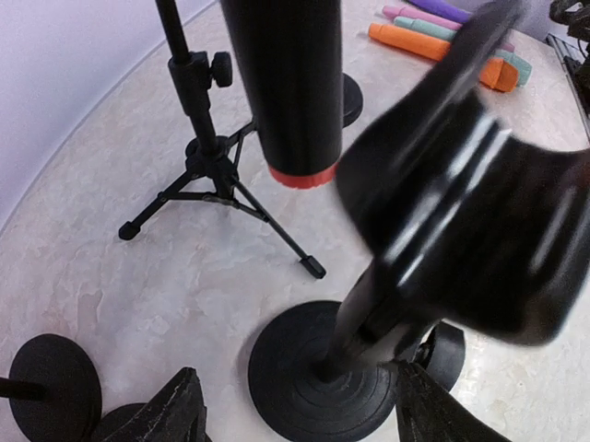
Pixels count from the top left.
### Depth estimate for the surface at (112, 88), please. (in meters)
Around 0.419 m

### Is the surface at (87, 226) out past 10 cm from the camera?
Yes

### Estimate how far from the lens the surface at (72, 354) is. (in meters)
Around 0.222 m

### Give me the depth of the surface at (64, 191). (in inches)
Around 12.6 in

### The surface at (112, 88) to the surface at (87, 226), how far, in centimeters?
Around 25.1 cm

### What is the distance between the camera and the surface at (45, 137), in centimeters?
Around 35.2 cm

